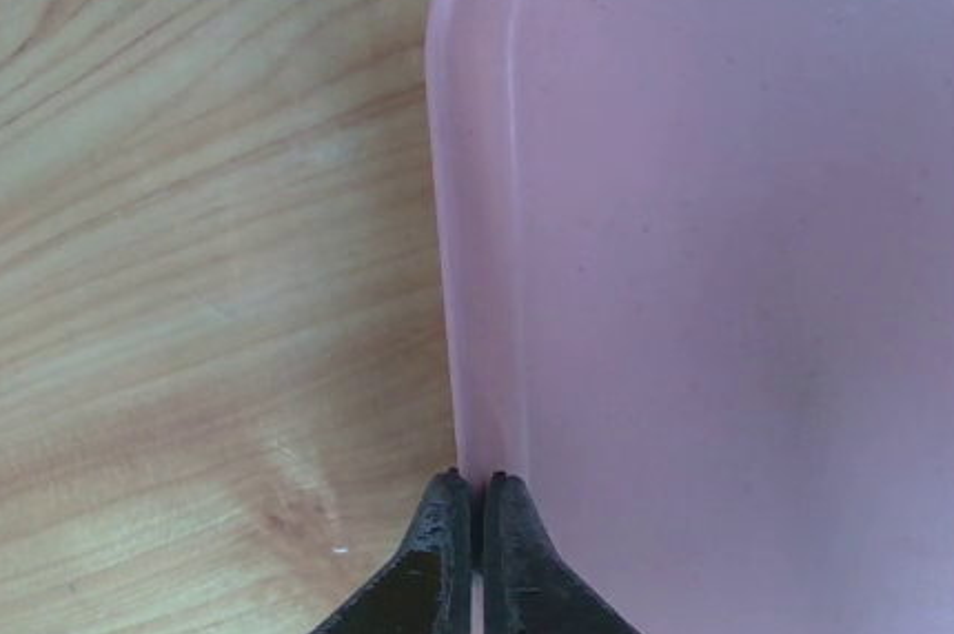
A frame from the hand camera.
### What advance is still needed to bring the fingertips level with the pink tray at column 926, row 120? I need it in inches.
1.1 inches.

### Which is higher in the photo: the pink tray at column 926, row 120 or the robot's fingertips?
The pink tray at column 926, row 120.

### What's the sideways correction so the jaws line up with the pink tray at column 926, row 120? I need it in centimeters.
Right 5.9 centimeters.

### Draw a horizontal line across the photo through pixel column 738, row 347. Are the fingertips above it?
No.

